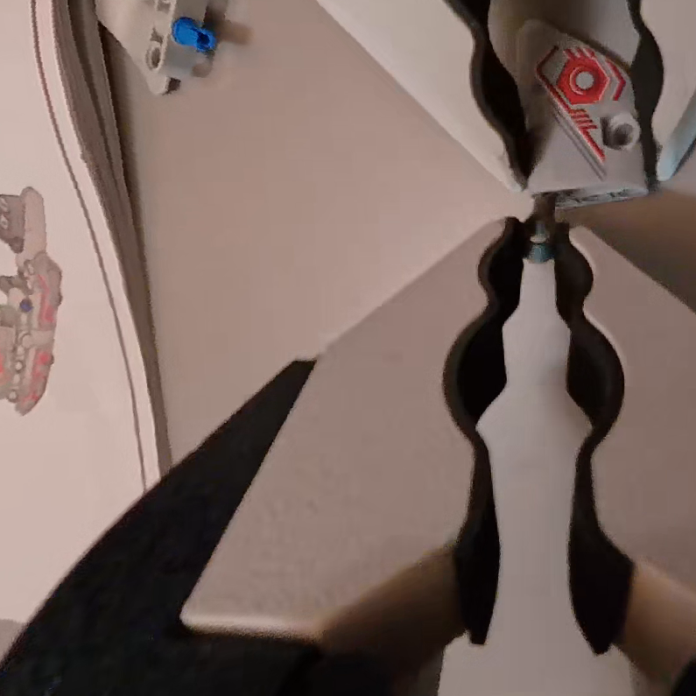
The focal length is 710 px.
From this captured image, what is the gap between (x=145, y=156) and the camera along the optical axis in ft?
0.66

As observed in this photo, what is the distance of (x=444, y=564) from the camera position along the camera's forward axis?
0.07m

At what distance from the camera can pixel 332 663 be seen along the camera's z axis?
0.07m

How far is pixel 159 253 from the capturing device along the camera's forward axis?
8.14 inches

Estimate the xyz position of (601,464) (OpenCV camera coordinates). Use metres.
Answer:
(0.029, 0.013, 0.077)

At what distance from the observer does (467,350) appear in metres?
0.10

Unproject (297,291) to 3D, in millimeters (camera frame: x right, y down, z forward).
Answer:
(-11, -15, 191)

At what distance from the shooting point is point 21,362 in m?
0.23

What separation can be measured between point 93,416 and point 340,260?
0.09m

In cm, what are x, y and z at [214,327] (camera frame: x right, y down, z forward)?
(-3.3, -0.7, 20.6)

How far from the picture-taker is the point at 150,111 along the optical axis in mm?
196

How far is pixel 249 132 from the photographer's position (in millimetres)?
185

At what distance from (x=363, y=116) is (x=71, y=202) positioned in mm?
80

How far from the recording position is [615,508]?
2.83 inches
